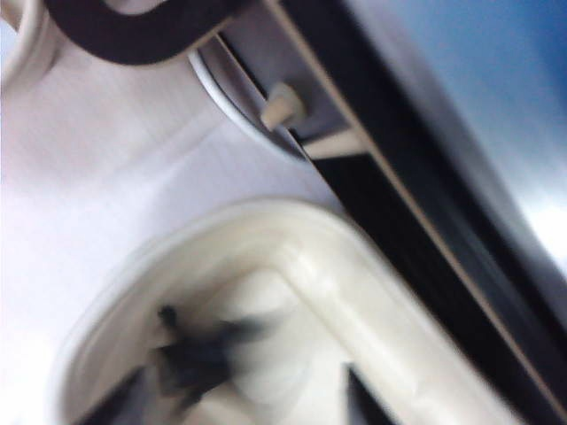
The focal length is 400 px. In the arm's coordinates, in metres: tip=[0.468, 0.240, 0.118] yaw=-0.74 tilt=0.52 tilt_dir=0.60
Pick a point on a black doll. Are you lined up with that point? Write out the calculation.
Black doll: at (191, 353)
Where the gripper would land: (246, 290)
Offset right in the picture ≈ -0.022 m
Offset up in the picture ≈ -0.024 m
Picture right, in the arm's axes = (cos(yaw), sin(yaw)) = (cos(-0.74), sin(-0.74)) = (0.738, -0.674)
Picture up, in the arm's axes = (-sin(yaw), cos(yaw)) = (0.674, 0.738)
Move = offset right × picture right + offset up × picture up = -0.022 × (0.738, -0.674) + (-0.024) × (0.674, 0.738) = (-0.032, -0.003) m
Goal = tip + move = (0.468, 0.240) + (-0.032, -0.003) = (0.436, 0.237) m
Length of the move = √((-0.032)² + (-0.003)²) = 0.032 m
Lined up (within 0.02 m)? 0.032 ≥ 0.02, so no
